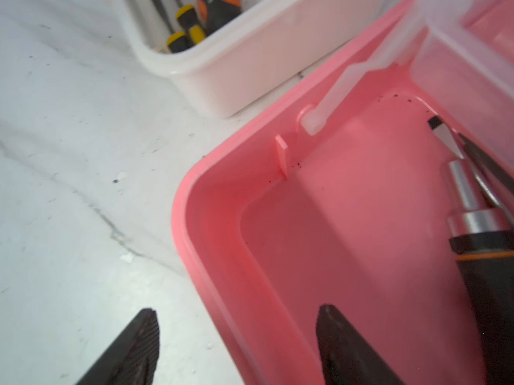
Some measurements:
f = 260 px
Using the gripper's own axes, the move from the fingertips to the pink toolbox at pixel (213, 197) is 0 inches left, 1 inch up and 2 inches forward.
